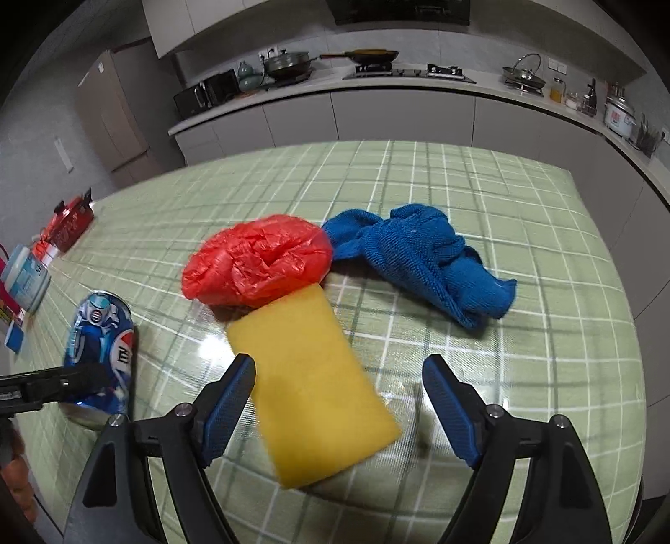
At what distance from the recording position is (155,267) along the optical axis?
237mm

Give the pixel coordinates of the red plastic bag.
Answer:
[260,264]

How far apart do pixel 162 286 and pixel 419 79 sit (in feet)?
4.637

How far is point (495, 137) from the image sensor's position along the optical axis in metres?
1.043

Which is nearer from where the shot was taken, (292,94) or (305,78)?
(292,94)

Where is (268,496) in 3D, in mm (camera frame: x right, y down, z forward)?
(-37, 113, 102)

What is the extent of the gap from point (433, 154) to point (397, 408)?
289 mm

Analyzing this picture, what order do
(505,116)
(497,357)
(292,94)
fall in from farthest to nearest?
1. (292,94)
2. (505,116)
3. (497,357)

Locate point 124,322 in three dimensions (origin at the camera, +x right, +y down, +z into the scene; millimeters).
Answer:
(-178, 29, 160)

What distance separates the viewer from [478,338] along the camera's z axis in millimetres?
138

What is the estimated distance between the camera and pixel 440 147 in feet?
0.931

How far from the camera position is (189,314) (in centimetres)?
18.7

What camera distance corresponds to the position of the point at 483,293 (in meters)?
0.123

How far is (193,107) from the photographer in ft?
4.526

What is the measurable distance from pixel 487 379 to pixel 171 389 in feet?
0.684

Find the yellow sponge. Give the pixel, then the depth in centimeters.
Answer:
(310, 385), 11.7 centimeters

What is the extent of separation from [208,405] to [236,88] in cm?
228.2

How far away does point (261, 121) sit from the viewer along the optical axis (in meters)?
1.328

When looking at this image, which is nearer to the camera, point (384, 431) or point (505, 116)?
point (384, 431)
